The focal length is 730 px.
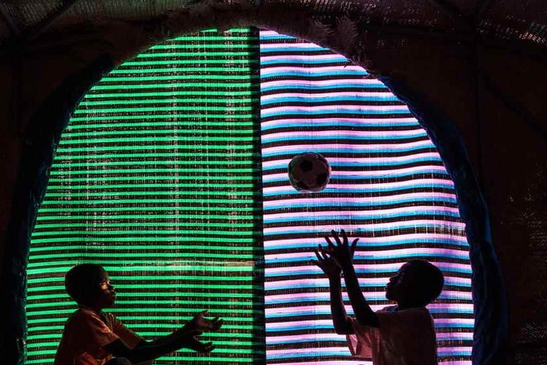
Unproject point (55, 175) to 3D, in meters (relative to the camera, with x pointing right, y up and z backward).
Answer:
(-1.36, 0.04, -4.47)

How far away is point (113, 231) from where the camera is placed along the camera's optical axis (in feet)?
14.3

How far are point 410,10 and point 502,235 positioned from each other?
1.44 m

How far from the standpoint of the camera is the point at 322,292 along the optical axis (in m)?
4.23

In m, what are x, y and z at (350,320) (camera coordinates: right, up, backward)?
(0.41, -0.73, -3.88)

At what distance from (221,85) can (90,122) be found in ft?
2.80

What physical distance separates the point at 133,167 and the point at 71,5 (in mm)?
1016

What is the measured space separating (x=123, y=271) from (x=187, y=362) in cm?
67

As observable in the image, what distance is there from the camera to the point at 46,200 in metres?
4.43

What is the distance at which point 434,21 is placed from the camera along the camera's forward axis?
181 inches

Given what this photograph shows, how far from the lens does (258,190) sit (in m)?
4.39

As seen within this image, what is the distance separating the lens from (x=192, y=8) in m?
4.47

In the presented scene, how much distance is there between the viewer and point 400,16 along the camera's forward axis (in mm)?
4572

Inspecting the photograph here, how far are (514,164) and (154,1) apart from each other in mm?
2328

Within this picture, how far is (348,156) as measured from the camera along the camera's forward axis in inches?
172

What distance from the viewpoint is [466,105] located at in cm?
449

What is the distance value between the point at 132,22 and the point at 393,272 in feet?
7.18

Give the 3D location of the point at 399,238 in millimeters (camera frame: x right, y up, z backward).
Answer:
(727, -326, -4272)
